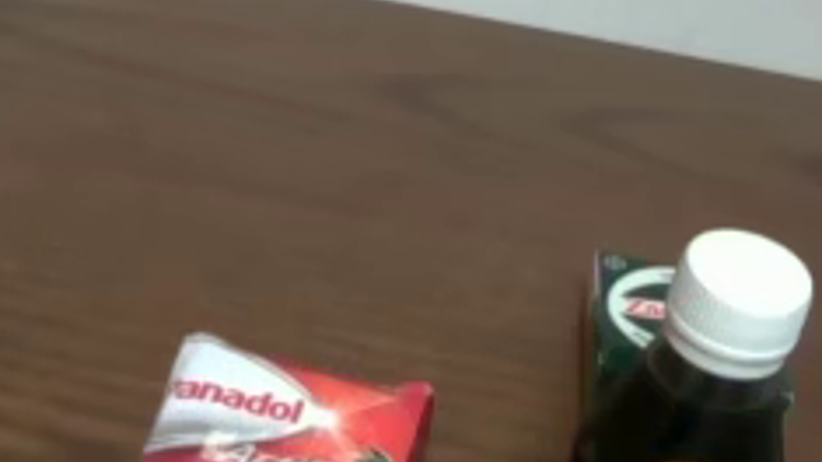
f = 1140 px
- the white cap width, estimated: 1.1 in
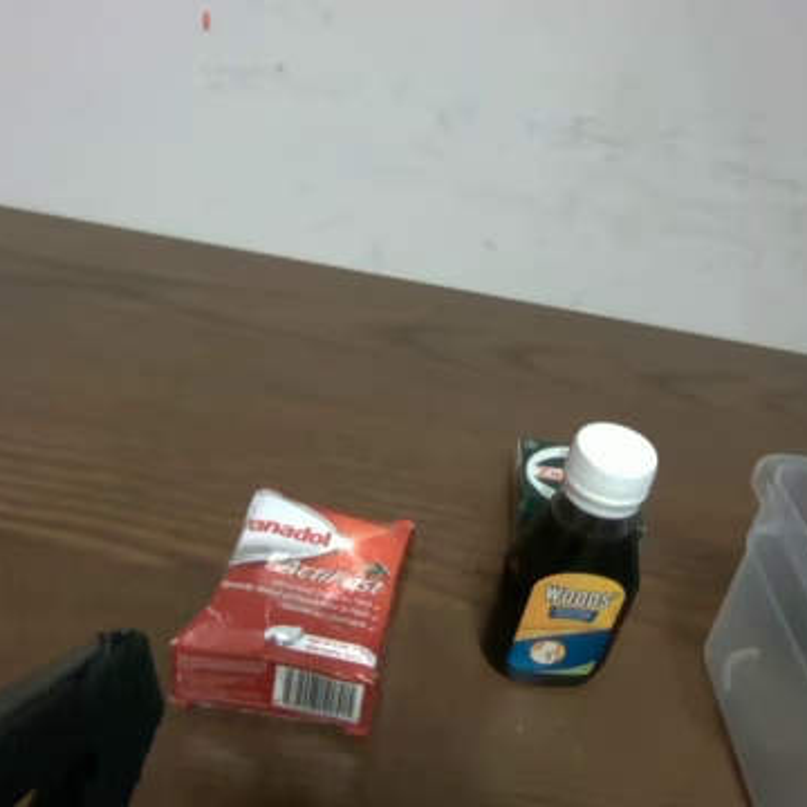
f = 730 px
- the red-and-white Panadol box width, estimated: 2.4 in
